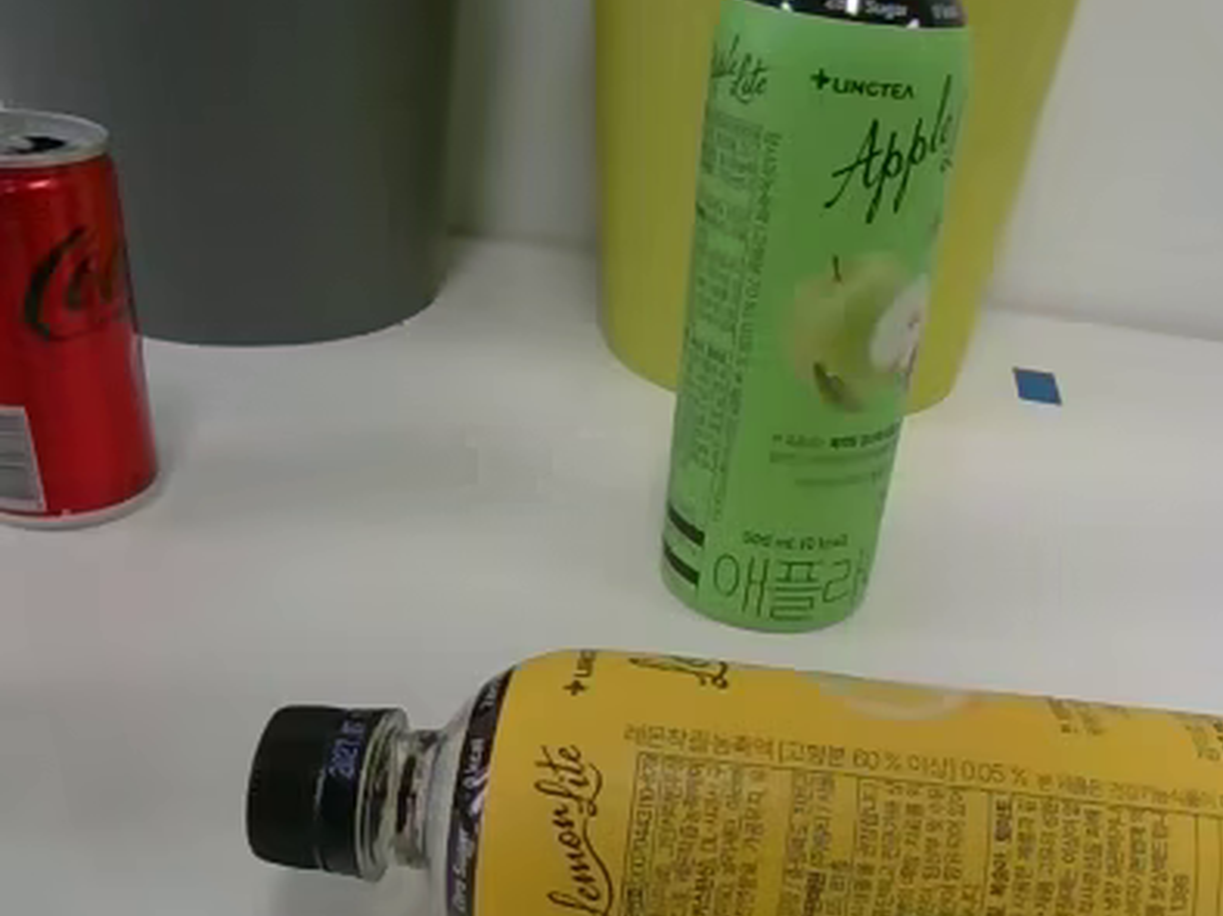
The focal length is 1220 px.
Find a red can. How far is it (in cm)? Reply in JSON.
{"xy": [66, 358], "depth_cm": 32.8}
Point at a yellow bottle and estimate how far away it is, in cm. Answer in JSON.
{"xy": [904, 852], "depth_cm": 20.4}
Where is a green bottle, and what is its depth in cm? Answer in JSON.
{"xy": [817, 281], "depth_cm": 29.2}
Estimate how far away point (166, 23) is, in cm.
41.1
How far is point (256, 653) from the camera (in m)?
0.316
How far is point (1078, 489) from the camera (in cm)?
46.3
